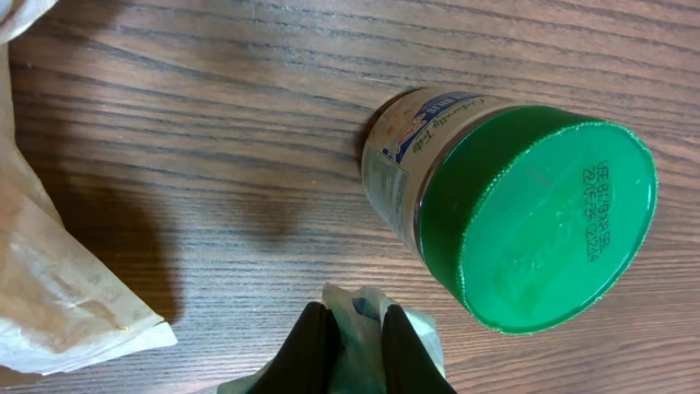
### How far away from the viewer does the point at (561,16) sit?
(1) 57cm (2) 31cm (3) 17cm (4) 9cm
3

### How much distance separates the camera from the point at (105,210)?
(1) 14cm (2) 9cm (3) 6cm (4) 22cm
1

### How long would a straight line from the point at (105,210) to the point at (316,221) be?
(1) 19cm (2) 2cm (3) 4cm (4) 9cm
4

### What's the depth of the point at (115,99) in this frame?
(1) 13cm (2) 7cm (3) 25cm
1

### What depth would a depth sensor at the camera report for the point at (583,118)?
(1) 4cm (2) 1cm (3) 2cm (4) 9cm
4

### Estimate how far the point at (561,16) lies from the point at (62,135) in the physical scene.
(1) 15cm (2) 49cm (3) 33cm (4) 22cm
4

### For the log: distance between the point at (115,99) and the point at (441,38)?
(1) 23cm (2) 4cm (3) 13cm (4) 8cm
3

